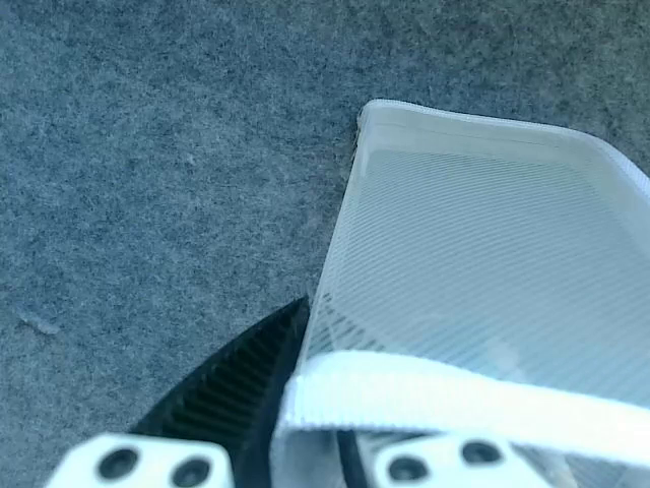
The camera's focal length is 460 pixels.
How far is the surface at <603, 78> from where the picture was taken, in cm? About 25.7 cm.
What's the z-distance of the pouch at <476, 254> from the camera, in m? About 0.227 m.
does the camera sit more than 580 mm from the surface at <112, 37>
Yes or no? No.
